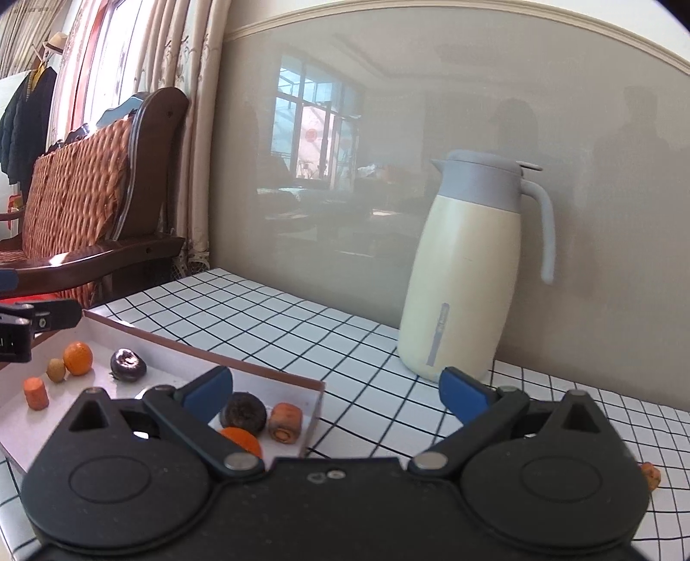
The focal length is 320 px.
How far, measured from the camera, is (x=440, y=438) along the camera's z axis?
0.926 feet

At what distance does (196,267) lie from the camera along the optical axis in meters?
0.687

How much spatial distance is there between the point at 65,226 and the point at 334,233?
2.628 ft

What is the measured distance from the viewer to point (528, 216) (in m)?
0.381

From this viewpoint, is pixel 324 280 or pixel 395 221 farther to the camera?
pixel 324 280

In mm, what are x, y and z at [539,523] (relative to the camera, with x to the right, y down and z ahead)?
(33, 38, 34)

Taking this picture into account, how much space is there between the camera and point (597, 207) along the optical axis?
12.81 inches

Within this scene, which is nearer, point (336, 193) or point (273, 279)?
point (336, 193)

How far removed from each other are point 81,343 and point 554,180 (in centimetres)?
63.2

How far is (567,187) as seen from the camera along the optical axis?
0.342m

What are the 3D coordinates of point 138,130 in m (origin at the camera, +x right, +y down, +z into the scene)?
(-0.401, -0.327, 0.495)

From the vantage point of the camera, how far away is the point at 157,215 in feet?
1.989

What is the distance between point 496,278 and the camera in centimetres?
31.7

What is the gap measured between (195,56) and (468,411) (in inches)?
31.33

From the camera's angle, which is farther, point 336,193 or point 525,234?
point 336,193

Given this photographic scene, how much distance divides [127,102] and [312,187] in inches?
24.17

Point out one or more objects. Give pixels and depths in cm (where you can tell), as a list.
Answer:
- dark fruit [243,411]: 25.1 cm
- orange slice [242,440]
- cream jug [465,267]: 31.9 cm
- small greenish fruit [55,369]
- checked tablecloth [302,320]: 48.8 cm

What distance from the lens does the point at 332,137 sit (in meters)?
0.498
